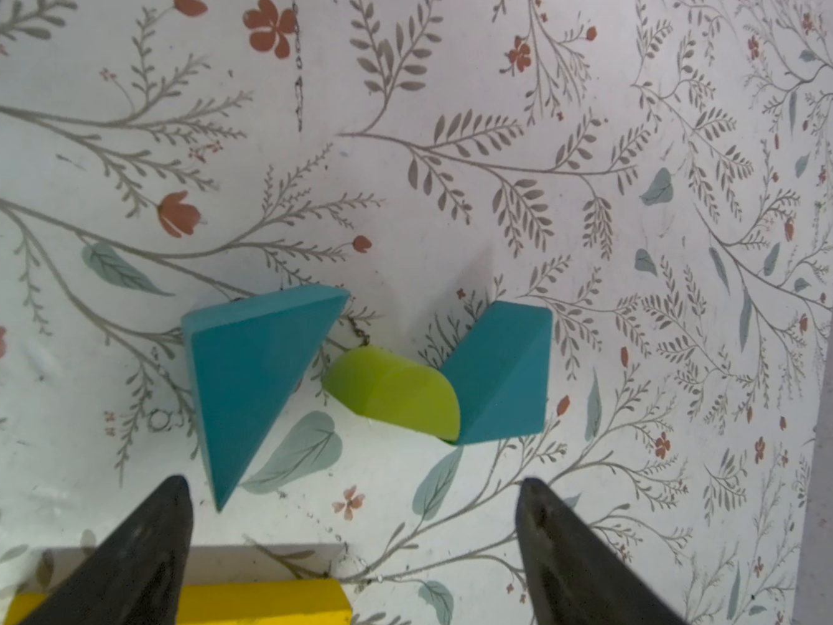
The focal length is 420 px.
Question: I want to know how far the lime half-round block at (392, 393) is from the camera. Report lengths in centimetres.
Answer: About 11.6 centimetres.

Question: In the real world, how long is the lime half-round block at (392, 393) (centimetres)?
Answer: About 4.2 centimetres.

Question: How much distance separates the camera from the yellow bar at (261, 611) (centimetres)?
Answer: About 11.8 centimetres.

